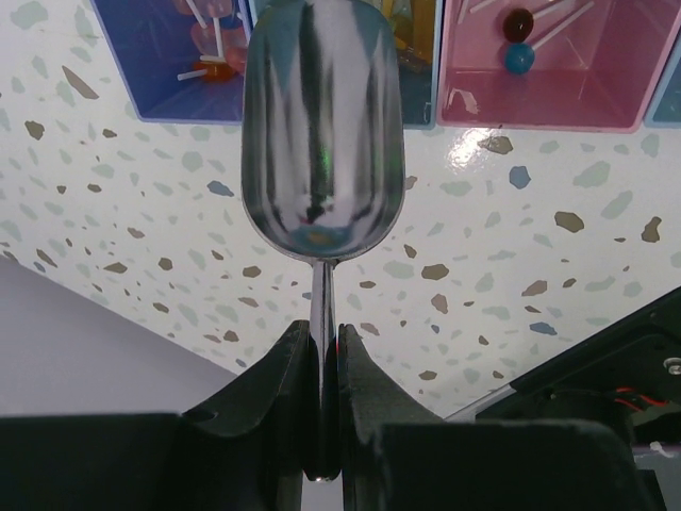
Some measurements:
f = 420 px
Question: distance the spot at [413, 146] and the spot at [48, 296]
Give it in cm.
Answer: Looks like 46.5 centimeters.

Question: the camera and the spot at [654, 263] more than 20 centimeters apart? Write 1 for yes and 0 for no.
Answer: 1

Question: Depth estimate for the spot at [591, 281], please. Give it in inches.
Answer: I'd estimate 11.3 inches.

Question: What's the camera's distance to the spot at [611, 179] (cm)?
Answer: The spot at [611, 179] sits about 23.7 centimeters away.

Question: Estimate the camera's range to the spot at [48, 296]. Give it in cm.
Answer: That's 48.0 centimeters.

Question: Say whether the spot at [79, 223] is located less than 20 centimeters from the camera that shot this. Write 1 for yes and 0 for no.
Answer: 0

